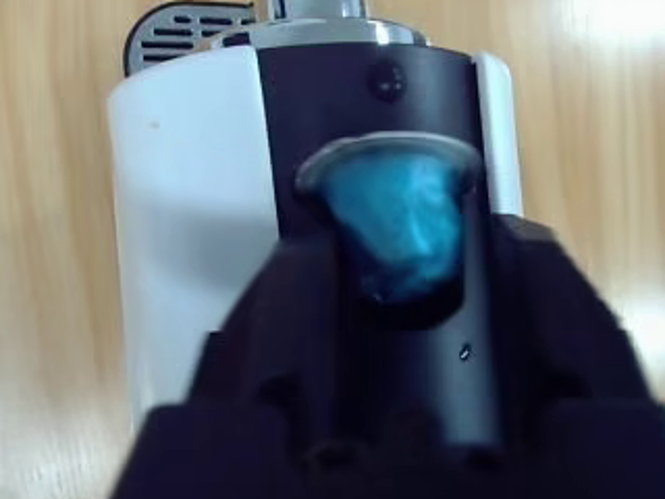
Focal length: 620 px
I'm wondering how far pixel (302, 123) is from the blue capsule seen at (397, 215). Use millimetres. Roughly 34 mm in a straight line.
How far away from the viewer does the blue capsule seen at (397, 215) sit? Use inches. Its depth is about 4.3 in.
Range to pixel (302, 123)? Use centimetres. The camera is 13.0 cm from pixel (302, 123).
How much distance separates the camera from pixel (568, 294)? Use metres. Maybe 0.084 m.
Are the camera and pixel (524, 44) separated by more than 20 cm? Yep.
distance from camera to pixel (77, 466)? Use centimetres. I'd estimate 31.2 cm.
